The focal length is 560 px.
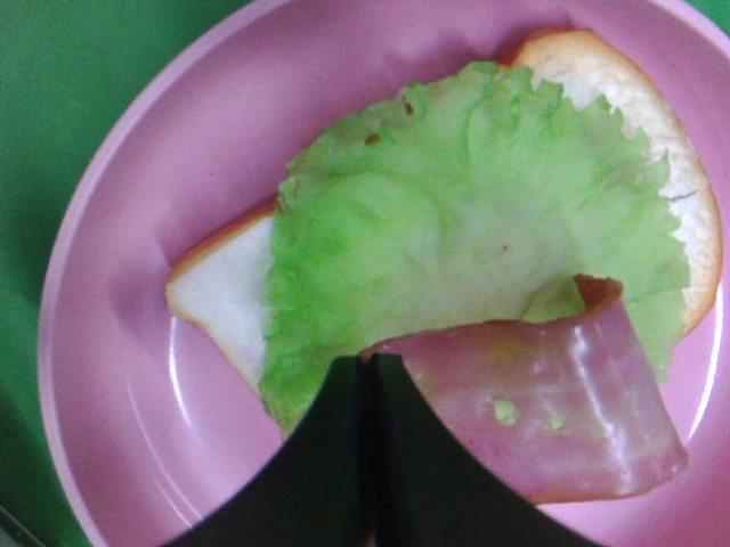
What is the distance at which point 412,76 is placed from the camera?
0.150 m

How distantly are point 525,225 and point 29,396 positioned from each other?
149 millimetres

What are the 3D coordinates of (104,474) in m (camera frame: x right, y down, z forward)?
(-0.068, 0.059, 0.149)

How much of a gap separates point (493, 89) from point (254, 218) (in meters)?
0.066

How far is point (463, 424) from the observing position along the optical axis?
12.4 centimetres

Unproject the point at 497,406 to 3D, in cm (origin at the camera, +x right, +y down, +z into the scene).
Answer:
(3.0, 3.5, 12.4)

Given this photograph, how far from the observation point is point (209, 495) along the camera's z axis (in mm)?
172

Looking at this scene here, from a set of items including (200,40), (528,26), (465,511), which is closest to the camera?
(465,511)

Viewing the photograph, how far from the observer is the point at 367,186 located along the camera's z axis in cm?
13.8

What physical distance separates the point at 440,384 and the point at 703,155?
9.7cm

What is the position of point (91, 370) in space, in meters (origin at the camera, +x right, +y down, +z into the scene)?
(-0.070, 0.032, 0.147)

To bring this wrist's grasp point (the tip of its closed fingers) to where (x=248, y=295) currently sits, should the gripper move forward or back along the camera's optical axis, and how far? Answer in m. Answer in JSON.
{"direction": "forward", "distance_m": 0.023}

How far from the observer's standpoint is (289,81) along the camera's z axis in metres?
0.145

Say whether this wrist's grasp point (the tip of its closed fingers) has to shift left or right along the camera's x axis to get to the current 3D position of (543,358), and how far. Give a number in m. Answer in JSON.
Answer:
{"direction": "right", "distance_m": 0.040}

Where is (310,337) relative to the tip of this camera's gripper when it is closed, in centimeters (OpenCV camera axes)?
(-1.3, -0.9, 2.3)

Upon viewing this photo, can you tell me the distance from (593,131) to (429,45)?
0.154 feet

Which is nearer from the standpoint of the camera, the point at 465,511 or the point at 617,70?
the point at 465,511

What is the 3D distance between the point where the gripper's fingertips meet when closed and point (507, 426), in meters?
0.033

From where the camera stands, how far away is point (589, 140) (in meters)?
0.140

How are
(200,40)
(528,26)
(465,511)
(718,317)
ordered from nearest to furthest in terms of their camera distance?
(465,511) < (200,40) < (528,26) < (718,317)

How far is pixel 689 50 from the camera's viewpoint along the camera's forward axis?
0.454 ft

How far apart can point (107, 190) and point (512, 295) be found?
0.103 m

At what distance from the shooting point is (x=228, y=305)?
144 mm

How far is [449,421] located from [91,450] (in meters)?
0.093

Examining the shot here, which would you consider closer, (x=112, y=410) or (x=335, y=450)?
(x=335, y=450)

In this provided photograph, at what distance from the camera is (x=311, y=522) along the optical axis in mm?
63

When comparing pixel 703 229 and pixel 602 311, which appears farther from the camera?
pixel 703 229
